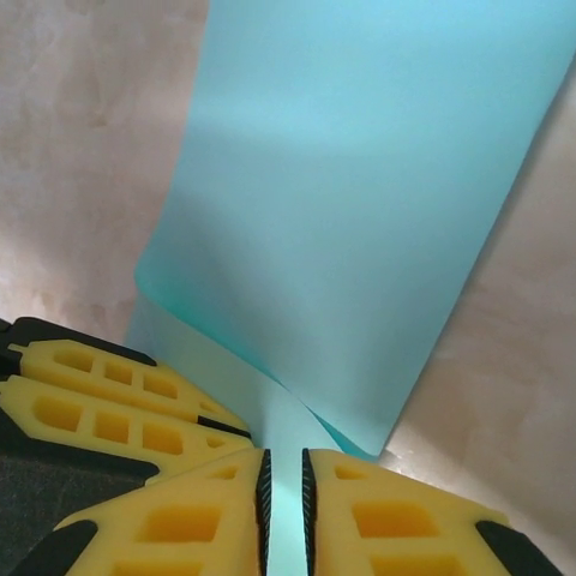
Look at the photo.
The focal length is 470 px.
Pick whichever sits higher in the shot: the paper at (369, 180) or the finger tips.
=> The paper at (369, 180)
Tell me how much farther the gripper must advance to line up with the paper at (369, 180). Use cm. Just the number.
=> 4.1
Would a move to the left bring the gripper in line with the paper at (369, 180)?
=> No
